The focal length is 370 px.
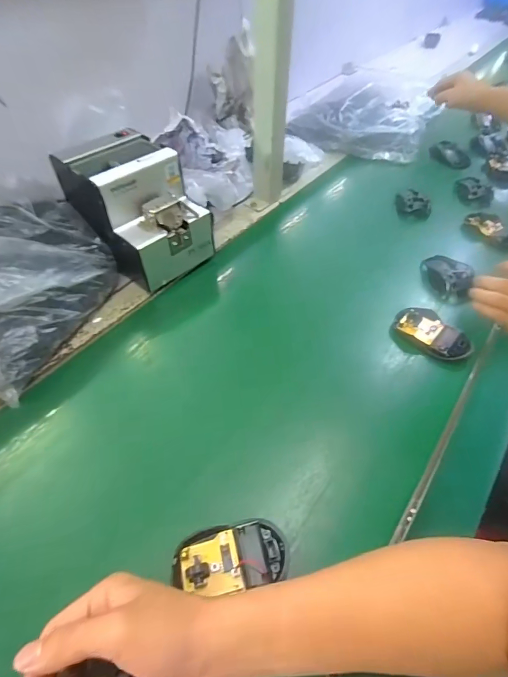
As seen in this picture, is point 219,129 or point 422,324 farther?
point 219,129

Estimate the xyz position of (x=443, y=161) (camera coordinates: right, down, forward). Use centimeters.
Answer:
(41.1, -38.5, 80.6)

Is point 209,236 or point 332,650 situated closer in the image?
point 332,650

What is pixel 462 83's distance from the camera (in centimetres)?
81.0

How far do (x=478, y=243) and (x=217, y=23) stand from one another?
2.078 ft

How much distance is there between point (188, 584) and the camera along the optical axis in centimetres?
30.6

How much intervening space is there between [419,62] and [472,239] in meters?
1.205

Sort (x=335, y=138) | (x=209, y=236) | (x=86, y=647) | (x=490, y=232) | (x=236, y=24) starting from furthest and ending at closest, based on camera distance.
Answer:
(x=335, y=138), (x=236, y=24), (x=490, y=232), (x=209, y=236), (x=86, y=647)

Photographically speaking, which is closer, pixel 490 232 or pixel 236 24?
pixel 490 232

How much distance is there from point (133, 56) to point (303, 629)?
0.877 m

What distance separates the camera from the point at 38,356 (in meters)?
0.433

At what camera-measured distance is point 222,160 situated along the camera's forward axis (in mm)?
698

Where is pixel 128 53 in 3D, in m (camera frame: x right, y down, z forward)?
(-0.231, -0.522, 0.680)

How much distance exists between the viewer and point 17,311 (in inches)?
17.22

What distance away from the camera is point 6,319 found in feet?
1.423

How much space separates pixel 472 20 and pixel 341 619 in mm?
2858

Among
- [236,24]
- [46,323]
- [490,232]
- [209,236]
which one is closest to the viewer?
[46,323]

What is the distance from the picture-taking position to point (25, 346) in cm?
42.2

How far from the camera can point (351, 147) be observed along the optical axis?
0.827 meters

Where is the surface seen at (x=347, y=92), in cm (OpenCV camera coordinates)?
(23.0, -60.5, 91.2)

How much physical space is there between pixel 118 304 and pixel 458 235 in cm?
58.3

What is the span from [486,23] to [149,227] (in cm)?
255.7

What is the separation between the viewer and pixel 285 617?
24.3 centimetres
